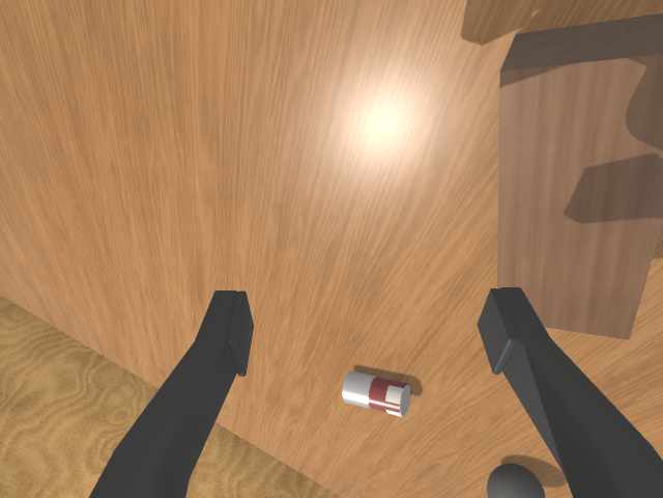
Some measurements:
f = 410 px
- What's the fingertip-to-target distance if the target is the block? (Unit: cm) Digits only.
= 8.4
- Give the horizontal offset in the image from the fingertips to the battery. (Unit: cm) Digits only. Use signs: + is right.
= +2.4
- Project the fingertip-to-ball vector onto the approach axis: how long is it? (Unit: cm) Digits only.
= 2.5
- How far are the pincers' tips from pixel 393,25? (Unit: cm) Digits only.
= 12.3
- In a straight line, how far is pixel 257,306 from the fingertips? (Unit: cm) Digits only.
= 24.0
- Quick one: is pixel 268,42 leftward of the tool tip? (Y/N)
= Y
